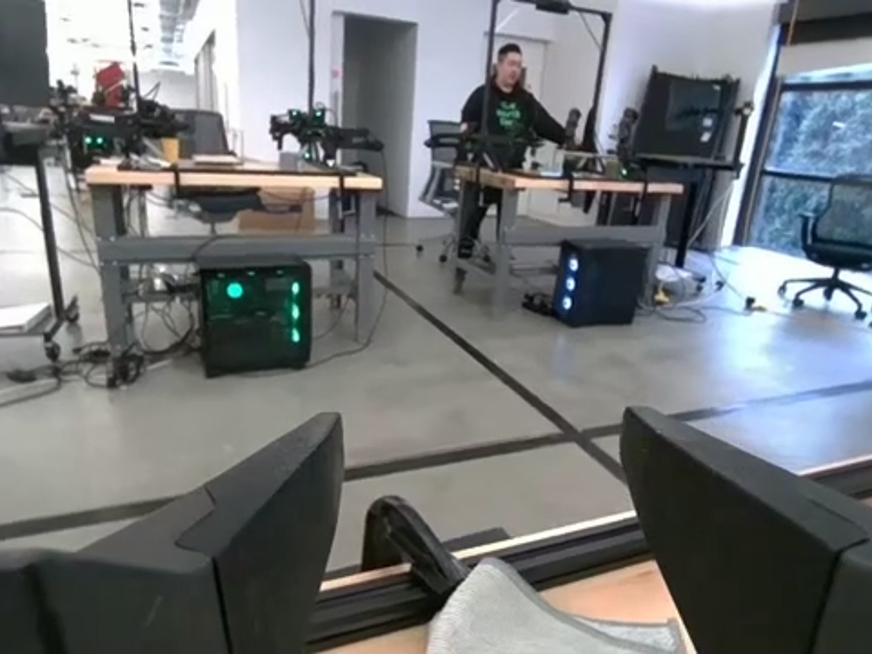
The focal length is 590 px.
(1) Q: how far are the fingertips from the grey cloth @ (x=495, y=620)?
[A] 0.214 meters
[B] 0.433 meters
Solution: A
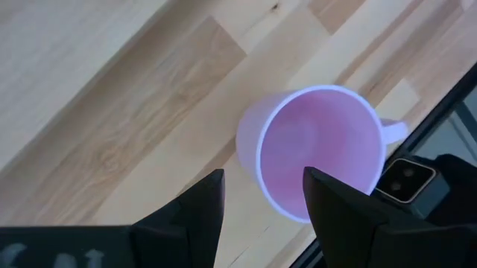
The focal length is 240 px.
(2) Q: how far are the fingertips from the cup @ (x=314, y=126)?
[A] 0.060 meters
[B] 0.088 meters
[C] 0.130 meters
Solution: C
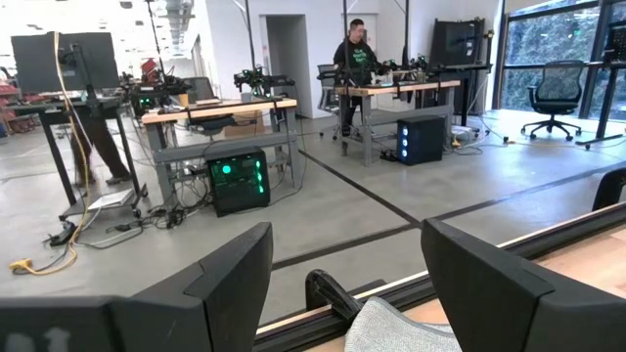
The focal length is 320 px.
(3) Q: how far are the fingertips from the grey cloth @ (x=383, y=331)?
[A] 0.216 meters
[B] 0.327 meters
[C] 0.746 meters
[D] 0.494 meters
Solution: A
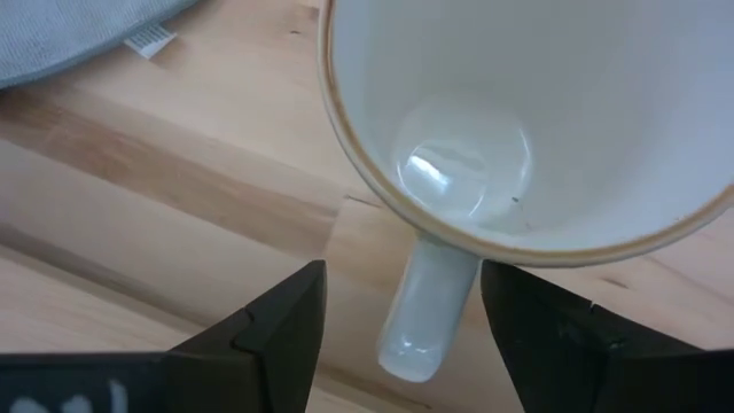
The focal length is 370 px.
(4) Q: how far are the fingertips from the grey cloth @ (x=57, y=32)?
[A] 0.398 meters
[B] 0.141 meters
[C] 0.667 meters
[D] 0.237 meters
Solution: D
